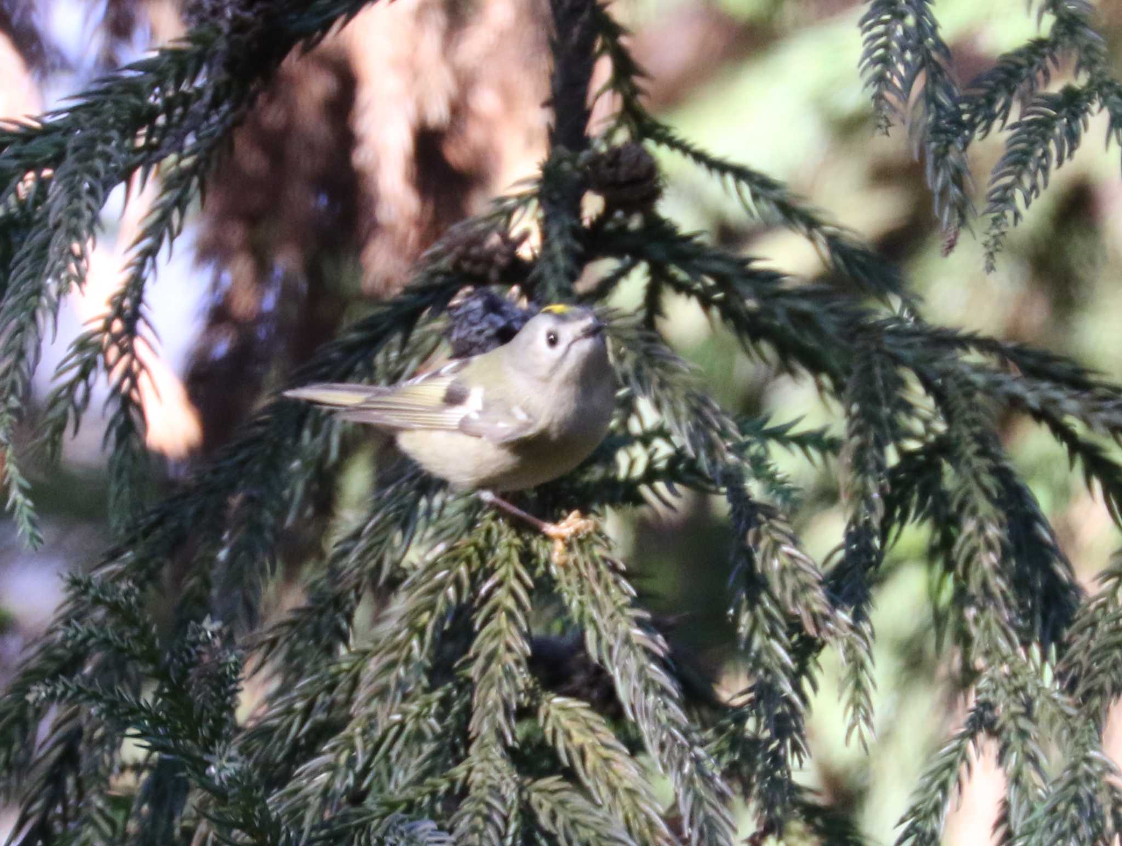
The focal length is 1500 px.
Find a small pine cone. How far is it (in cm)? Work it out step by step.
Pixel: (482, 253)
Endpoints: (446, 255), (517, 252)
Size in pixels = √((517 - 446)² + (255 - 252)²) = 71 px
True size ≈ 1.9 cm
Depth = focal length × true size / size in pixels = 1500 × 1.9 / 71 = 40.1 cm
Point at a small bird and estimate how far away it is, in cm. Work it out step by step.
Pixel: (498, 410)
Endpoints: (285, 394), (615, 392)
Size in pixels = √((615 - 285)² + (394 - 392)²) = 330 px
True size ≈ 8.7 cm
Depth = focal length × true size / size in pixels = 1500 × 8.7 / 330 = 39.5 cm
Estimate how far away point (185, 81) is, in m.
0.374
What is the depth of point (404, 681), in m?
0.333
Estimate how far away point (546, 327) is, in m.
0.381
